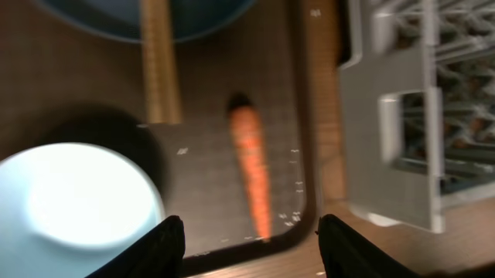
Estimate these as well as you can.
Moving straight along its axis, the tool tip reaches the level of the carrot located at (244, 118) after 13.2 centimeters.
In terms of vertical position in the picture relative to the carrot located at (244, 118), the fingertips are further down.
